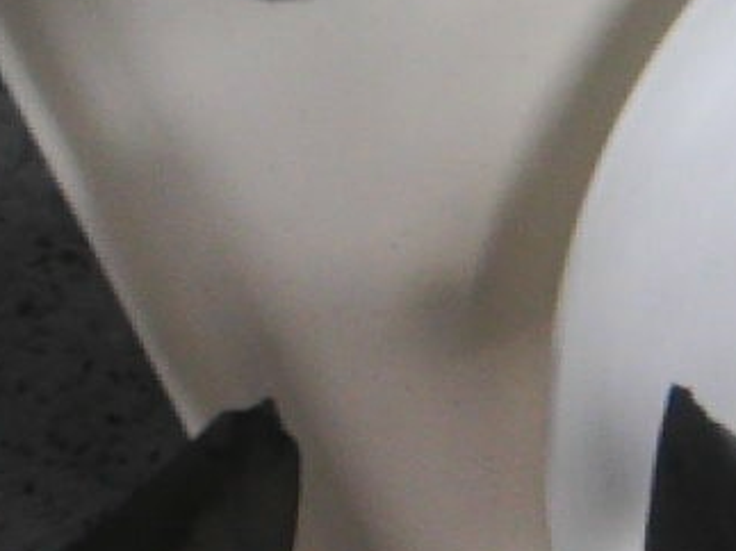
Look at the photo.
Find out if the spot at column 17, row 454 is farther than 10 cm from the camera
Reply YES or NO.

YES

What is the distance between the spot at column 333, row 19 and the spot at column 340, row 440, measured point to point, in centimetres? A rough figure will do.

6 cm

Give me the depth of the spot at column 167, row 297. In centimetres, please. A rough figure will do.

16 cm

